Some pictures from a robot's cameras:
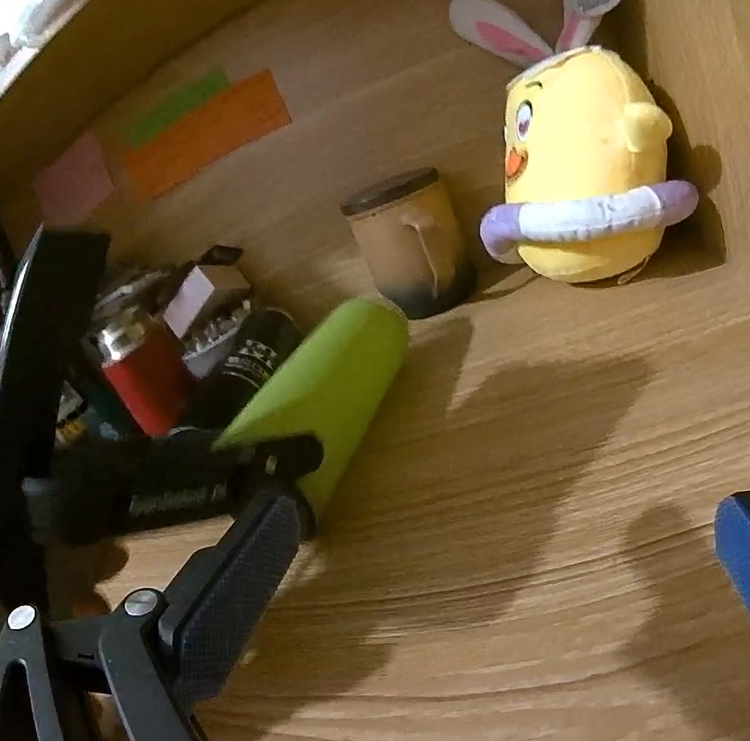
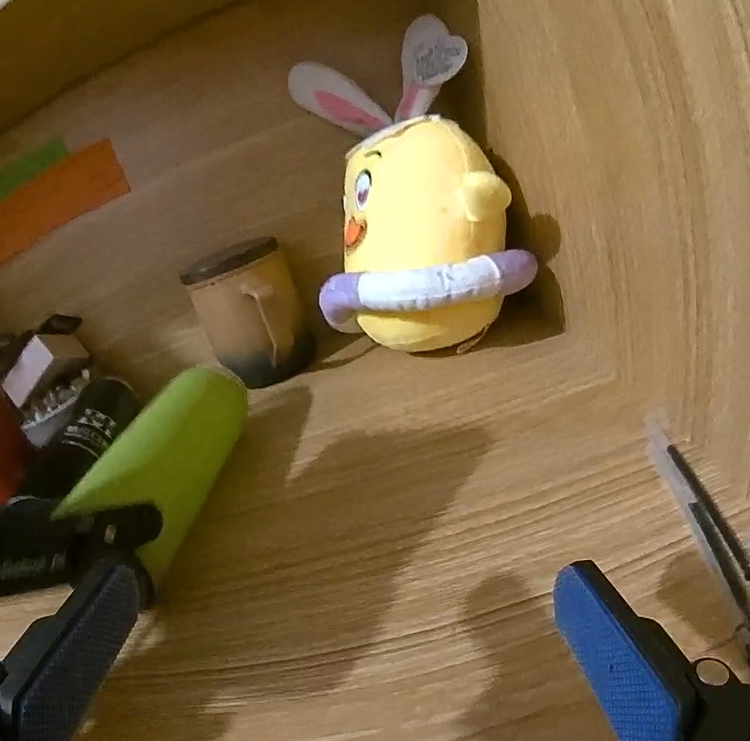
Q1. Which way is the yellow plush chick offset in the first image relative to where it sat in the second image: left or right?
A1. right

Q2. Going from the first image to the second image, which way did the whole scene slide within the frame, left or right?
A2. left

